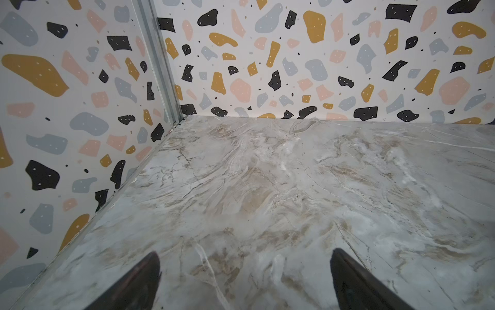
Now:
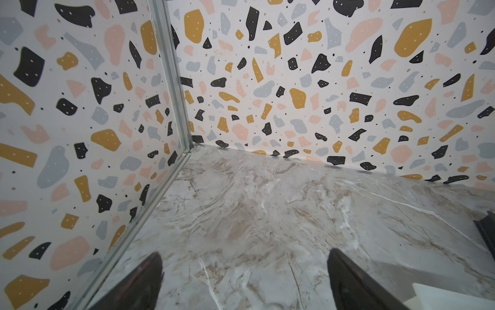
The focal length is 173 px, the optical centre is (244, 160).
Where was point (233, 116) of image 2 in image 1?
[230, 69]
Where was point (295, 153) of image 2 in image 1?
[312, 111]
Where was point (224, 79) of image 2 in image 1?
[215, 12]
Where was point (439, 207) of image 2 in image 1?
out of view
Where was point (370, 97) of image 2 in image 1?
[414, 7]
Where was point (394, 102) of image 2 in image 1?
[449, 10]
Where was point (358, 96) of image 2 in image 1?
[398, 9]
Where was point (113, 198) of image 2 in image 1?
[61, 170]
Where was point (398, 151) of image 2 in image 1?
[450, 87]
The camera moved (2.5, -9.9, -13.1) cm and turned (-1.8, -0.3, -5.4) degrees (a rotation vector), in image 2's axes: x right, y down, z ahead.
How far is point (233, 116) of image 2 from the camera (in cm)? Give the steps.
Same point in image 1: (230, 69)
Lens distortion: small, but non-square pixels can throw off triangulation
Depth by eye ≈ 56.0 cm
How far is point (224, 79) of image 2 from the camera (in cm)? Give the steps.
Same point in image 1: (215, 12)
Lens distortion: small, but non-square pixels can throw off triangulation
Depth by eye ≈ 49.5 cm
